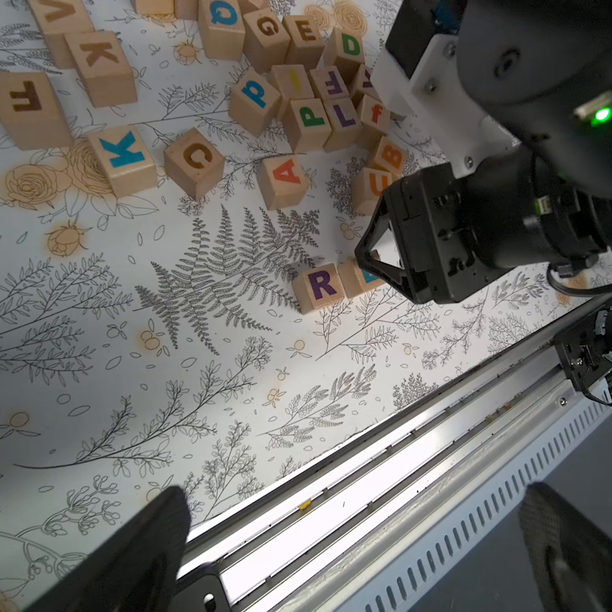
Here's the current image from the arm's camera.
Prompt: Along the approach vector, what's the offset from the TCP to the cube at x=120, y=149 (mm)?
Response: Something like 183 millimeters.

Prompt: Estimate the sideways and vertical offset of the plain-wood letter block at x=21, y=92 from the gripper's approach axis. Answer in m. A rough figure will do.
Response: In the tool frame, pointing the fingers straight at the plain-wood letter block at x=21, y=92 calls for a shift of 0.20 meters to the left and 0.10 meters up.

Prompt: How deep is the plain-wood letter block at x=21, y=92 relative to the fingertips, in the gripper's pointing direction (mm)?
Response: That'd be 178 millimeters.

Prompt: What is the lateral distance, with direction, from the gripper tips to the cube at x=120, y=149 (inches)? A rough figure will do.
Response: Just about 6 inches to the left.

